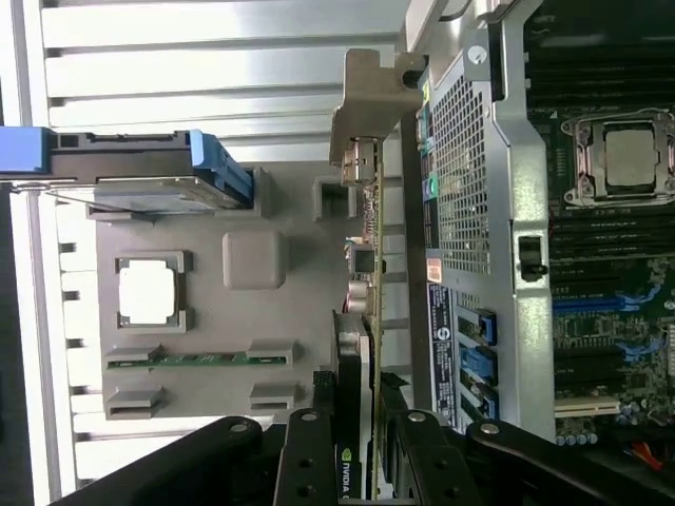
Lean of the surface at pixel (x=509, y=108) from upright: 85°
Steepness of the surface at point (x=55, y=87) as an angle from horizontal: 0°
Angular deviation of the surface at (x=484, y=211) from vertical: 1°
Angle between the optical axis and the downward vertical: 1°
